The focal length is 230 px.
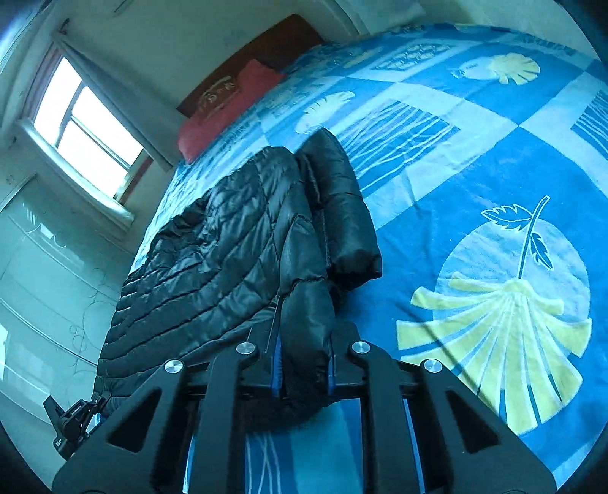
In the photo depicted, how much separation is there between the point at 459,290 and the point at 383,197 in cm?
10.5

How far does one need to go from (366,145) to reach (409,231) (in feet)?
0.448

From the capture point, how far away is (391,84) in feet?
0.961

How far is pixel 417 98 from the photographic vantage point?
0.230 meters

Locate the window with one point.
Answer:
(87, 129)

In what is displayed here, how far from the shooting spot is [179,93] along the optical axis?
1.335 metres

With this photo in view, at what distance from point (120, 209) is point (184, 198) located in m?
1.715

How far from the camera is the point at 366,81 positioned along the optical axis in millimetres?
365

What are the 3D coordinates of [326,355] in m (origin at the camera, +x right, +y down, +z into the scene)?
(0.008, 0.040, 0.078)

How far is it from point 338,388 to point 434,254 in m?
0.111

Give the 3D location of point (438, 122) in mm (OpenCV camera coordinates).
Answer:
(139, -127, 189)

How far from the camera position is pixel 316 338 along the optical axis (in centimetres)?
8.4

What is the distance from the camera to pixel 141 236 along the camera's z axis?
206.5 cm

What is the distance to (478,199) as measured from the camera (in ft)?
0.422

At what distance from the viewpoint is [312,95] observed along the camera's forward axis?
50.2cm

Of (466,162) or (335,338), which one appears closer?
(335,338)

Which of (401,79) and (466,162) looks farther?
(401,79)
